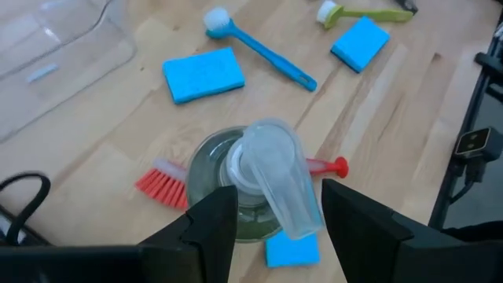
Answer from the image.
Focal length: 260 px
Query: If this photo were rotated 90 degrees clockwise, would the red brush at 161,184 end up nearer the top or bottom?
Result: top
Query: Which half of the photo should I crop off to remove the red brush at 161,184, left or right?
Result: left
